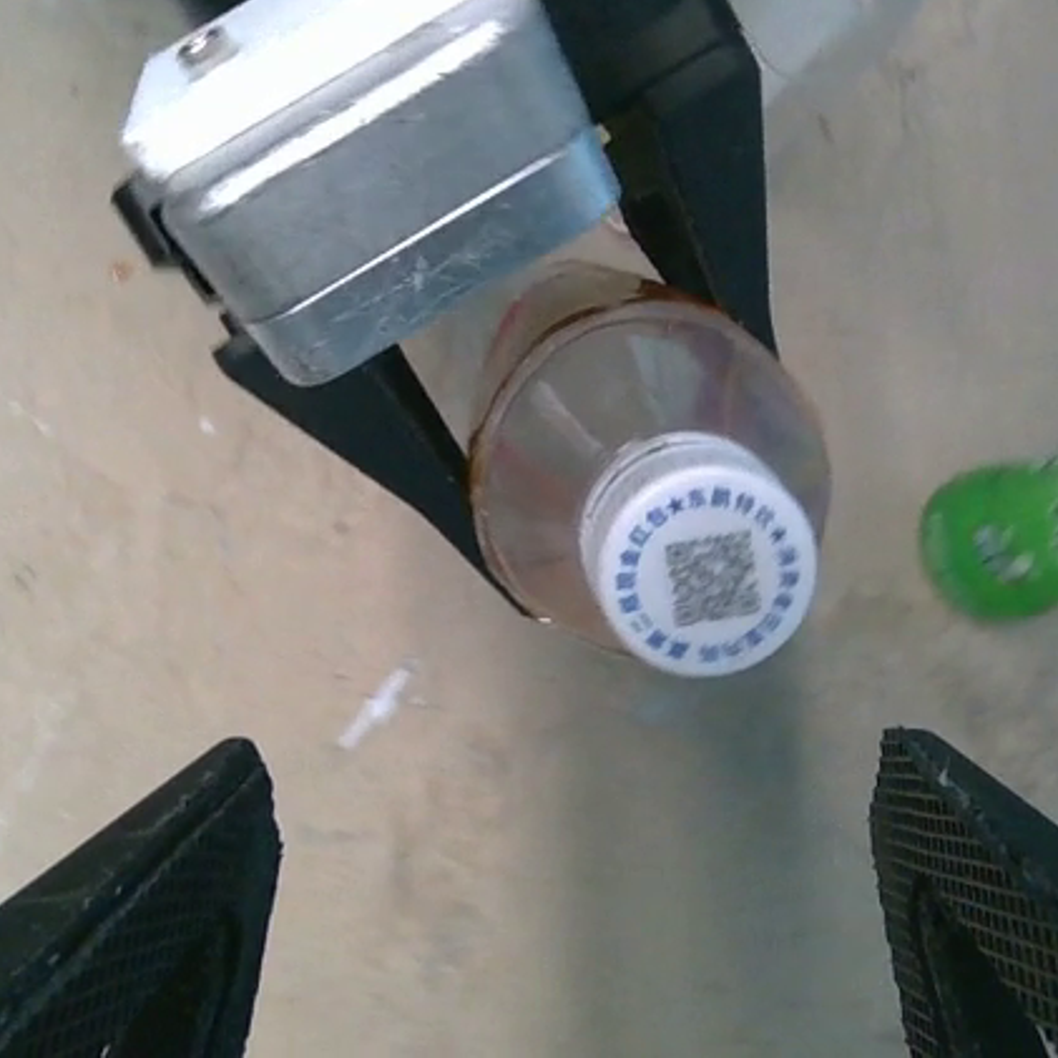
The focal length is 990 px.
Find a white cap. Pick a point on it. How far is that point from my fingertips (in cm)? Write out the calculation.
Where the fingertips would meet: at (576, 784), depth ≈ 9.6 cm
White cap: at (702, 581), depth ≈ 12.8 cm
Ahead = object depth − fingertip depth = 12.8 − 9.6 = 3.2 cm
Right of the fingertips ≈ 1.7 cm
Down from the fingertips ≈ -1.5 cm
Total distance = √(ahead² + right² + down²) = √(3.2² + 1.7² + (-1.5)²) = 3.9 cm
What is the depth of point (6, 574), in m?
0.299
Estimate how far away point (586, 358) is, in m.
0.164
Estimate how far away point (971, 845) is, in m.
0.072
